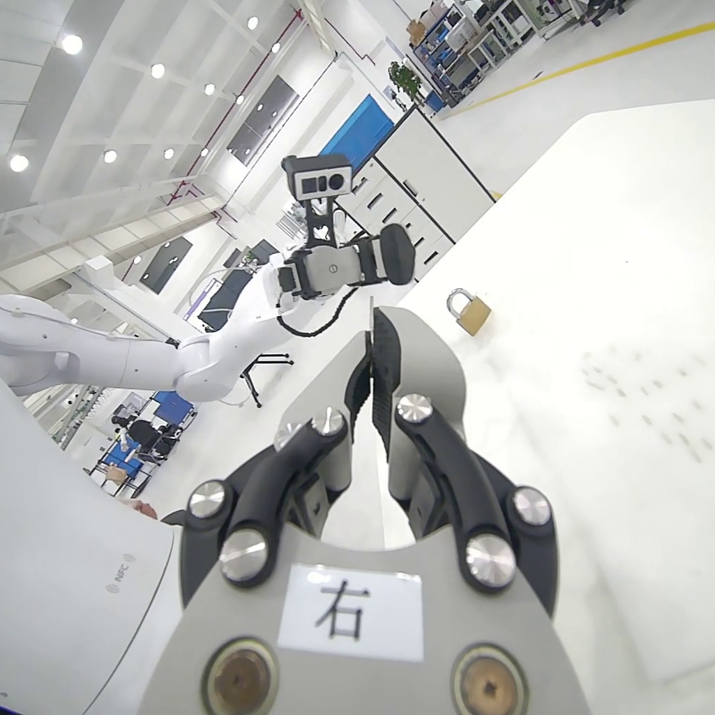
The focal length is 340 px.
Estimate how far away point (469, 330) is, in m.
0.44
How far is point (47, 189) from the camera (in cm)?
335.2
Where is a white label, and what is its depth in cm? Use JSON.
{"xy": [336, 611], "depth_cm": 5.2}
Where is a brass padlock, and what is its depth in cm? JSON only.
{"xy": [476, 312], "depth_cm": 43.8}
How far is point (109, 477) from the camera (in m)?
4.30
